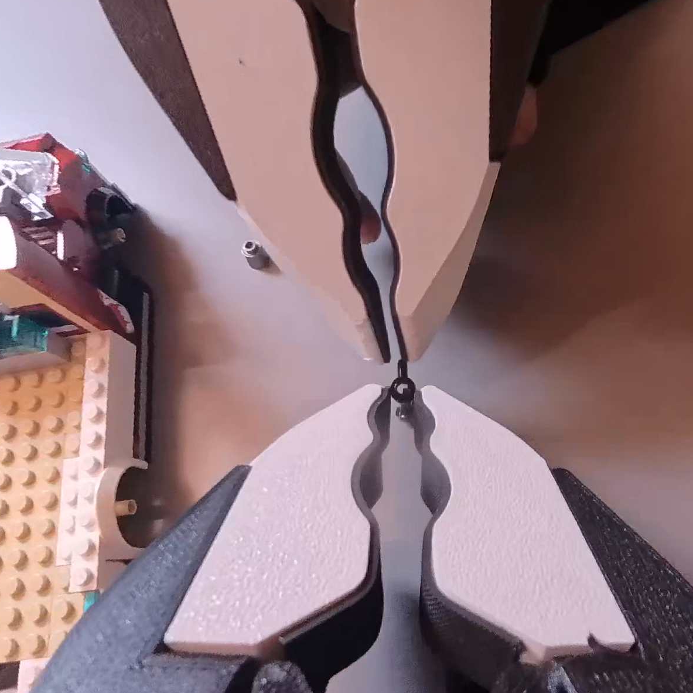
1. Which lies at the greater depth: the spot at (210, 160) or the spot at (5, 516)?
the spot at (5, 516)
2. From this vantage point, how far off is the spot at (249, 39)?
about 11.1 cm
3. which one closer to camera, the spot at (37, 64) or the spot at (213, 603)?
the spot at (213, 603)
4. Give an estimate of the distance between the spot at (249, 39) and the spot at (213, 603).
about 10.7 cm
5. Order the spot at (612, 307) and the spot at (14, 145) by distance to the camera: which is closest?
the spot at (612, 307)
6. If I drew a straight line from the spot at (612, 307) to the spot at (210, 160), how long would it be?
about 12.8 cm
